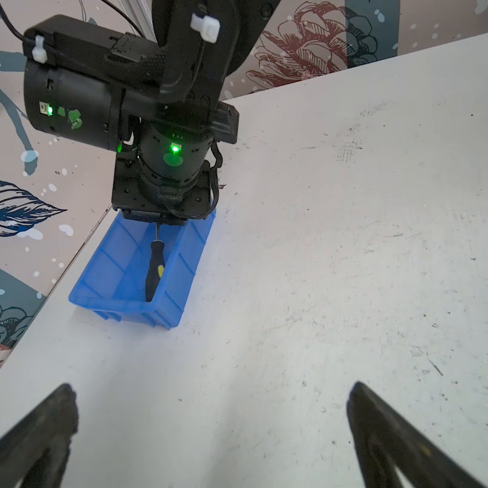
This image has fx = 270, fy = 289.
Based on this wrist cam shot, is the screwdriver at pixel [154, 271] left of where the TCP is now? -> Yes.
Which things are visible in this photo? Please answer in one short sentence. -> A black robotic arm, a blue plastic bin holding a screwdriver, a white tabletop, a patterned wall covering and two dark gripper fingers are visible.
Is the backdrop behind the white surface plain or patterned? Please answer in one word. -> Patterned
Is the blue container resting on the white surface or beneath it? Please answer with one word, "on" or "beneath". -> On
